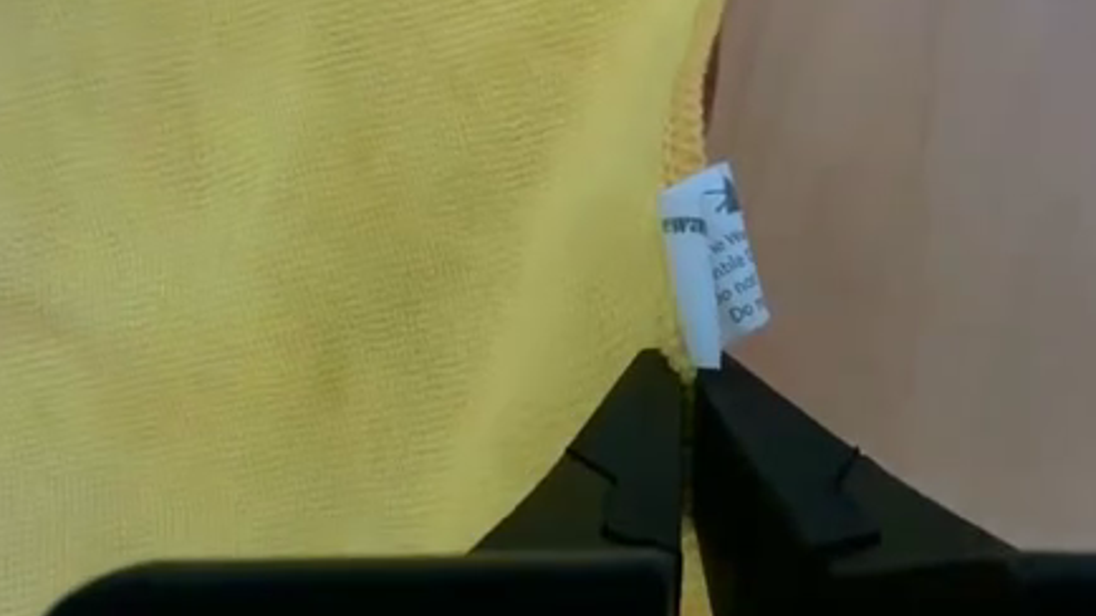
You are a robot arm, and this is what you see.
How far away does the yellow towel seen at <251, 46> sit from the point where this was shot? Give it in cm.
About 15.8 cm.
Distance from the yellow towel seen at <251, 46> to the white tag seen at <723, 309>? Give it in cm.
Best guess: 11.0 cm.
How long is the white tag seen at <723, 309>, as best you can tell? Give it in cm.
close to 2.2 cm
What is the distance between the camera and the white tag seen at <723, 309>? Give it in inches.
Depth: 4.2 in.
